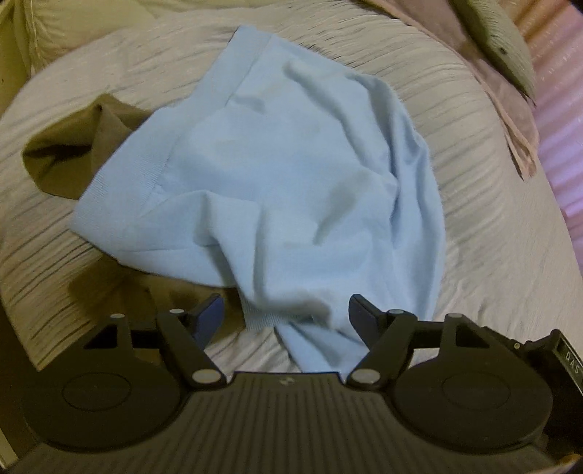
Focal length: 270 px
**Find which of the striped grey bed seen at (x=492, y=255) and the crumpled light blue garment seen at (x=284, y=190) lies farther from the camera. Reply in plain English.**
The striped grey bed, by depth.

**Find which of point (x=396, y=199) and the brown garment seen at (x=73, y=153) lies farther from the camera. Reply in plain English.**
Point (x=396, y=199), by depth.

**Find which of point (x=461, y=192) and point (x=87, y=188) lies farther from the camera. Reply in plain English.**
Point (x=461, y=192), by depth.

